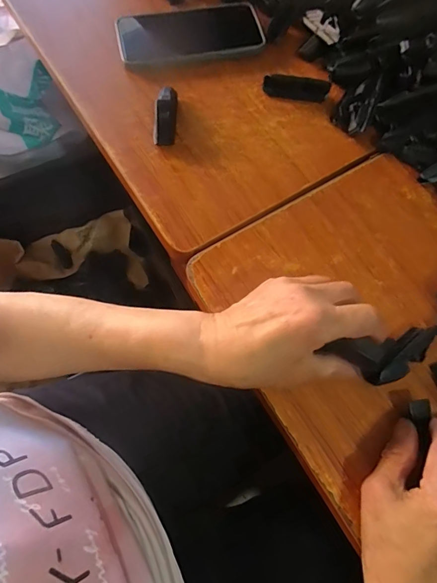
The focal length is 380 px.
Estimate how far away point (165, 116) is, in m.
0.388
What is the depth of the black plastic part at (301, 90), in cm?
42.8
